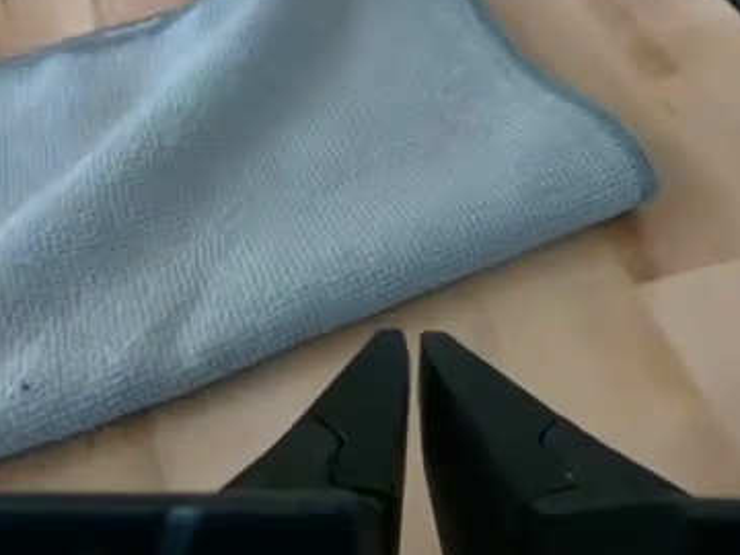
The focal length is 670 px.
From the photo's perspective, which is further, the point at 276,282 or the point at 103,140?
the point at 103,140

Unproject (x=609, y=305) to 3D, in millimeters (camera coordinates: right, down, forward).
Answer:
(61, 7, 170)

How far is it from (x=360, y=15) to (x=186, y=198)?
0.294ft

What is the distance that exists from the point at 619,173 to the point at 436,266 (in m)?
0.054

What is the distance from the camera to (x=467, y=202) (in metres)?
0.176

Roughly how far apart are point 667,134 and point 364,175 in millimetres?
94

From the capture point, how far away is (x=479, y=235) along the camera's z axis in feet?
0.558

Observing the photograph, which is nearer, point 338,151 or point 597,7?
point 338,151

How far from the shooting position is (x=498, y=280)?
0.175 metres

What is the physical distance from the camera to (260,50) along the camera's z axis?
0.206 metres

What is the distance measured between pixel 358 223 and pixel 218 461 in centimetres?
7.0

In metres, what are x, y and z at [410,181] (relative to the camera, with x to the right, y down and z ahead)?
(0.011, -0.027, 0.185)

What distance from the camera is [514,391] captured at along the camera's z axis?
0.268 feet

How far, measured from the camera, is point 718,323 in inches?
6.55

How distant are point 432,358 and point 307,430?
0.026 meters

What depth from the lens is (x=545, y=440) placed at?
6.9 centimetres

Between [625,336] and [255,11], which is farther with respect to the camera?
[255,11]

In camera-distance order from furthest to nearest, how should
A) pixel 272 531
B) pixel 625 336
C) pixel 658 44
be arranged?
1. pixel 658 44
2. pixel 625 336
3. pixel 272 531

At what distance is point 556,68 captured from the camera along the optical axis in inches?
8.69

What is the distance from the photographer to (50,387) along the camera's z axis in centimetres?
15.5

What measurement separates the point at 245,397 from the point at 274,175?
0.228ft

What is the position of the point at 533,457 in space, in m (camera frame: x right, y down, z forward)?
(0.016, 0.017, 0.066)

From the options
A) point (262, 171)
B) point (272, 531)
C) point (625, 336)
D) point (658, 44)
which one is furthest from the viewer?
point (658, 44)
